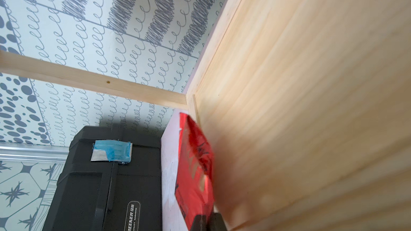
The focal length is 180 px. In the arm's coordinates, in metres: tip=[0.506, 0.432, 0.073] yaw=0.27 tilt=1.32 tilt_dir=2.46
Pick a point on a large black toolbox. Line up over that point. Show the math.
Large black toolbox: at (107, 199)
Going straight down, the gripper lands at: (246, 222)
Gap right in the picture ~ -0.276 m
Gap up in the picture ~ 0.022 m
Picture right, in the arm's axes = (cos(yaw), sin(yaw)) = (cos(0.27), sin(0.27)) = (0.964, 0.267)
Picture up, in the arm's axes = (-sin(yaw), cos(yaw)) = (-0.267, 0.964)
Move = gap right * picture right + gap up * picture up = -0.276 * (0.964, 0.267) + 0.022 * (-0.267, 0.964) = (-0.272, -0.052) m
New position = tip + move = (0.506, 0.432) + (-0.272, -0.052) = (0.234, 0.380) m
Distance to move = sqrt((-0.272)**2 + (-0.052)**2) = 0.277 m
Already lined up (within 0.02 m)? 0.277 >= 0.02, so no
